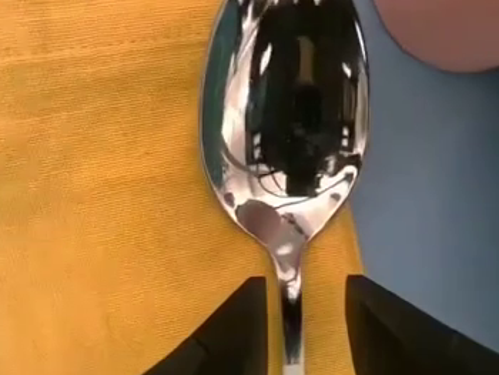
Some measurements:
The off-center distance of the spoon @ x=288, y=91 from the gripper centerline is 0.4 cm left.
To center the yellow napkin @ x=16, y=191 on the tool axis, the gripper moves 6.7 cm left and 2.3 cm up.
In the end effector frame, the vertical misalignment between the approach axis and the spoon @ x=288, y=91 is 4.5 cm up.
